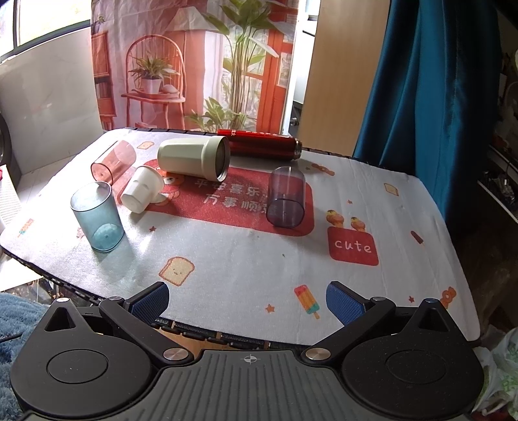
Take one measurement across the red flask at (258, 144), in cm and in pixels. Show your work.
Actual size ≈ 6.1 cm
Edges: (257, 158), (260, 132)
Size in pixels = √((260 - 257)² + (158 - 132)²) = 26 px
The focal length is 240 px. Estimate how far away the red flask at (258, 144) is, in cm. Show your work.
Depth = focal length × actual size / size in pixels = 240 × 6.1 / 26 = 56.3 cm
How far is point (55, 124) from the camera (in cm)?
128.0
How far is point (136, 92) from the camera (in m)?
1.096
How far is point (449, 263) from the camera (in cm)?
36.5
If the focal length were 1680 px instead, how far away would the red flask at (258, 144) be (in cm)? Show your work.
Depth = focal length × actual size / size in pixels = 1680 × 6.1 / 26 = 394.2 cm
